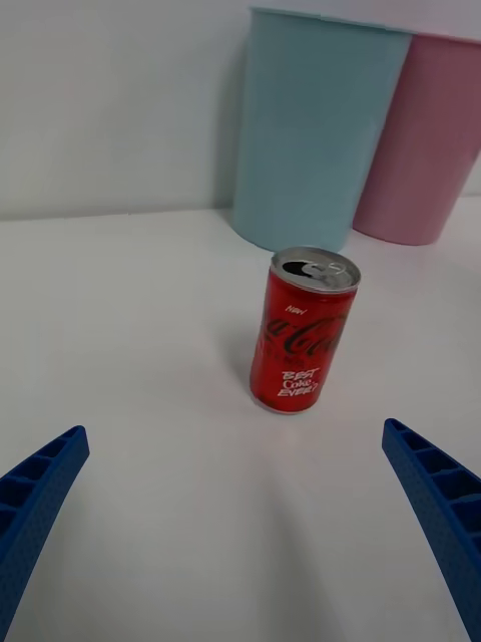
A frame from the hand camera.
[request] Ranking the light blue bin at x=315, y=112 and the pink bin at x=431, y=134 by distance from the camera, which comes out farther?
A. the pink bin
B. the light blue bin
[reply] A.
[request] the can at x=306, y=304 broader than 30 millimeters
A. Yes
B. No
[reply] A.
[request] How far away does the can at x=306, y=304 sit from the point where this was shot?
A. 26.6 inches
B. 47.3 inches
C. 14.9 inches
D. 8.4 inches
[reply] D.
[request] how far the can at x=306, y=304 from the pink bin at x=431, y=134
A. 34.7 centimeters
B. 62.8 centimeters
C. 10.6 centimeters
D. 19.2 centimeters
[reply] A.
